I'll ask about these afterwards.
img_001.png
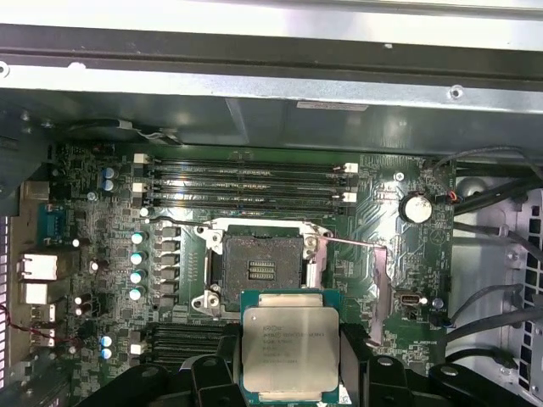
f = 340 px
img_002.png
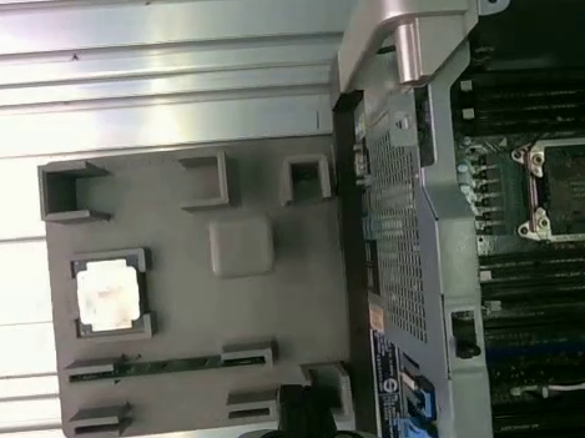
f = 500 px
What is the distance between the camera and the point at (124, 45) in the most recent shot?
37.6 cm
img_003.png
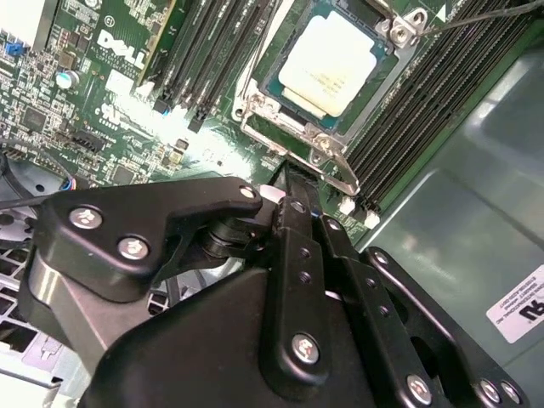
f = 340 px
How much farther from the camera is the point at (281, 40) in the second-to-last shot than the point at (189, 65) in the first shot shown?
28.1 cm
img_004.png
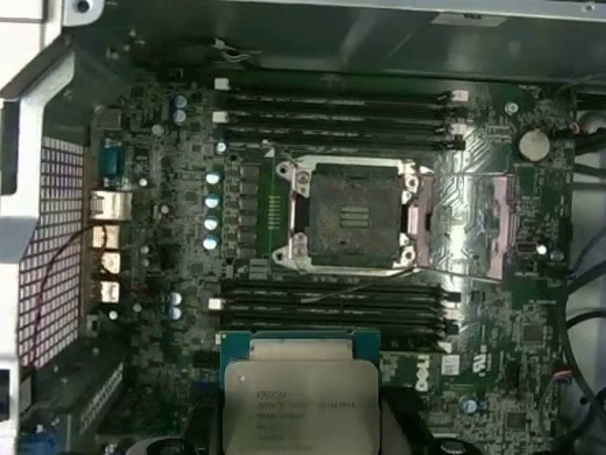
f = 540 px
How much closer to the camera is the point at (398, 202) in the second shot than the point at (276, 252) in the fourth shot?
8.1 cm
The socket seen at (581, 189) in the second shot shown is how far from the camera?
37.1 cm
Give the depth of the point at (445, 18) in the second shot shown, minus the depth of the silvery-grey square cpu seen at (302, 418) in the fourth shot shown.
6.5 cm
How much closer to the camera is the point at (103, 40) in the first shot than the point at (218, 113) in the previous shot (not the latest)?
10.1 cm
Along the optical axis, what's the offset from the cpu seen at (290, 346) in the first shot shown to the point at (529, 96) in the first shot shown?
-4.7 cm
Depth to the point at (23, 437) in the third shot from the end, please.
36.0 cm
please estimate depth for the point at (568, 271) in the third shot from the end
36.9 cm
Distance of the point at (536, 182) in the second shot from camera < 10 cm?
no
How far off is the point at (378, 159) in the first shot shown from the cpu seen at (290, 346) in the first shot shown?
15.9 cm
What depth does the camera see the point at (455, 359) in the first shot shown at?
26.1 cm
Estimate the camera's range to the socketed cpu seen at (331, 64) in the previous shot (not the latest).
18.2 cm
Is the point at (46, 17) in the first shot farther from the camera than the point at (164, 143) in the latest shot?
no
